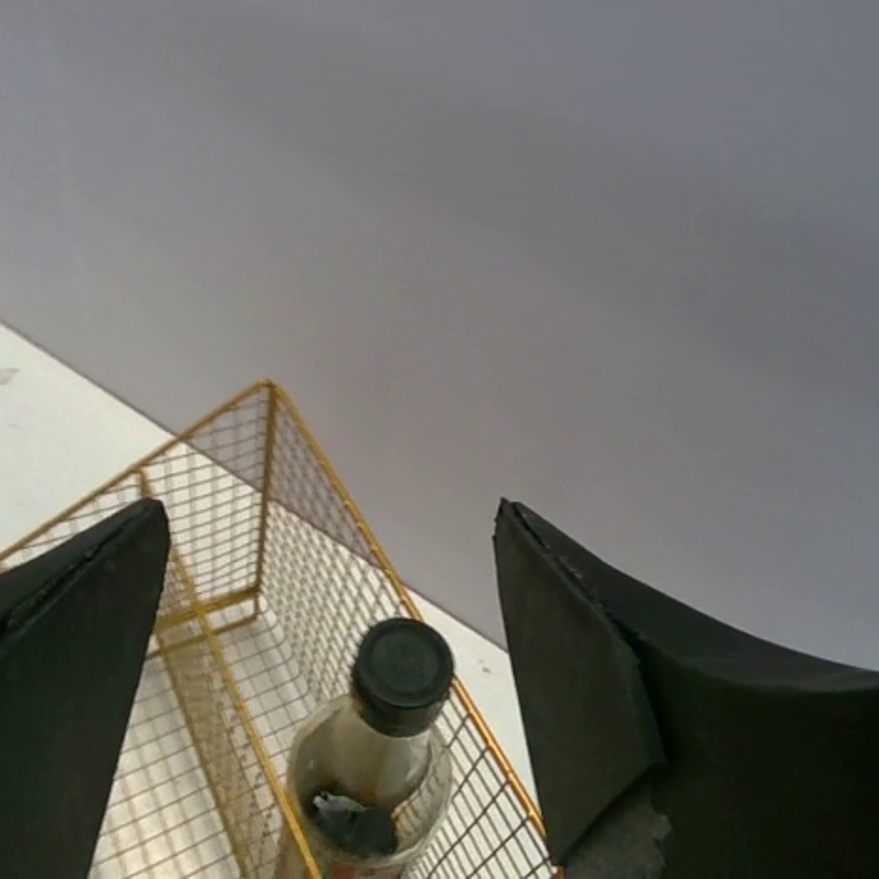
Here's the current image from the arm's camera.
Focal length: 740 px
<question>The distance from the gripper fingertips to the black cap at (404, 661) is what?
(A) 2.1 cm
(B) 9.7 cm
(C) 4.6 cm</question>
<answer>(B) 9.7 cm</answer>
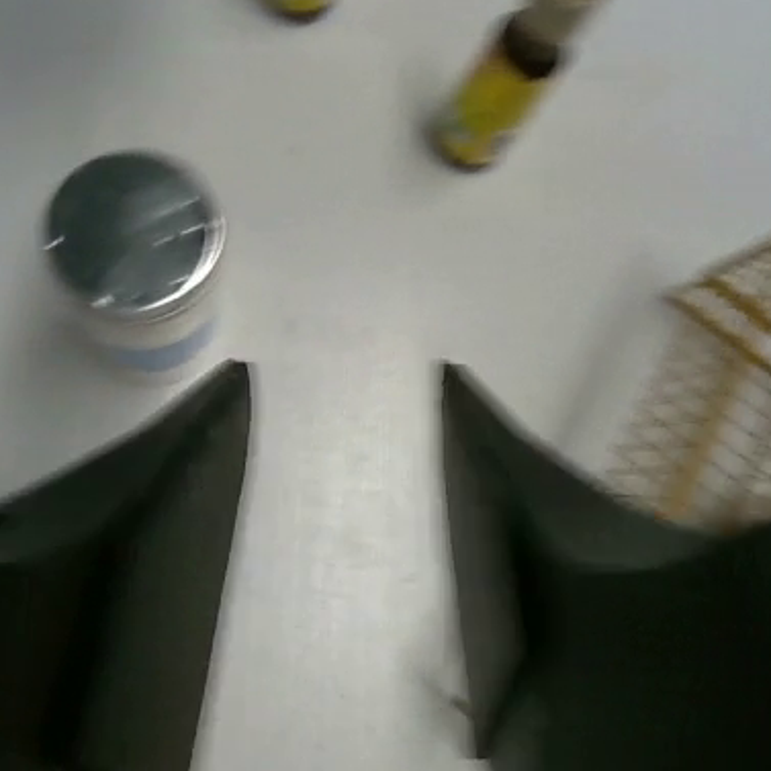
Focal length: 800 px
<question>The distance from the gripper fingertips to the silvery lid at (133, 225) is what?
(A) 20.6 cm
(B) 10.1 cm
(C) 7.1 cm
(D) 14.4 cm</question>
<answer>(D) 14.4 cm</answer>
